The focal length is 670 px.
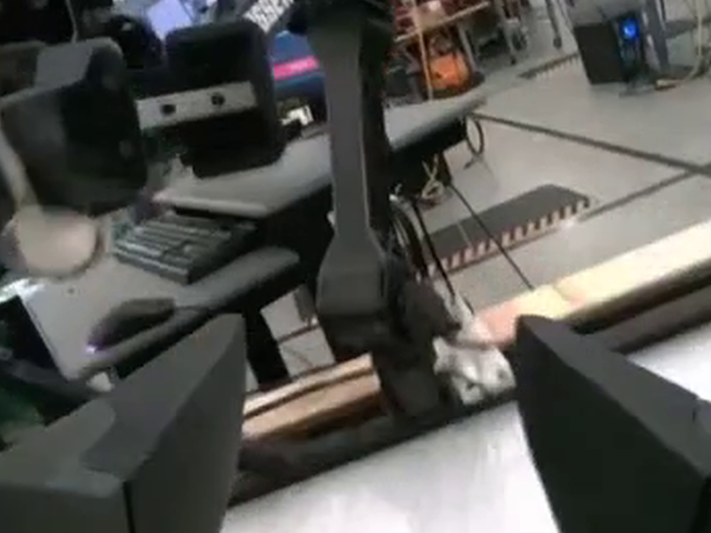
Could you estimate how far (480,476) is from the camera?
1.722 ft

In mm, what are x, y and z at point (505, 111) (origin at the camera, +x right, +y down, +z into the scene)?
(1217, -1269, 5493)

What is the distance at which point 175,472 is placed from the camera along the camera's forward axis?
0.228ft

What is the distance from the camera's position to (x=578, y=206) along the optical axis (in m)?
3.258

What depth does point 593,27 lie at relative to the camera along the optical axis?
4992 mm

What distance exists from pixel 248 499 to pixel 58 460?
1.875 feet

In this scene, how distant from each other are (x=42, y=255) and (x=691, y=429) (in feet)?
0.730

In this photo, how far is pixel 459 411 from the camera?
591 millimetres

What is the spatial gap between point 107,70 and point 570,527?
8.49 inches

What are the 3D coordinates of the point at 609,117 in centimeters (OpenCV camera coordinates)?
(164.0, -96.6, 437.7)

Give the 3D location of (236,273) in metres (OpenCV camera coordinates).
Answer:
(-0.178, 0.010, 0.994)

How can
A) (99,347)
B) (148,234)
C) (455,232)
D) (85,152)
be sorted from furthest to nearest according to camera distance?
(455,232), (148,234), (99,347), (85,152)

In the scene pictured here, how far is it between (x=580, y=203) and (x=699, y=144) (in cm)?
72.6

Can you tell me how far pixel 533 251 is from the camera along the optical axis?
117.85 inches

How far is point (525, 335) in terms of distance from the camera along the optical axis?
10.8 centimetres

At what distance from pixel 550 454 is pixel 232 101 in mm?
212

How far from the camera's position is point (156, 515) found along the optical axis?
0.065 m

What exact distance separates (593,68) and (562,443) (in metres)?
5.564

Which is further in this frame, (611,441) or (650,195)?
(650,195)

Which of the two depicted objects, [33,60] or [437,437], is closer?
[33,60]

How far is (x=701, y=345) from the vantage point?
22.61 inches

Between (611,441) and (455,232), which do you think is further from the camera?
(455,232)

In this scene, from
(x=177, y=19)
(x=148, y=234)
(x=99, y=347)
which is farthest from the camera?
(x=148, y=234)
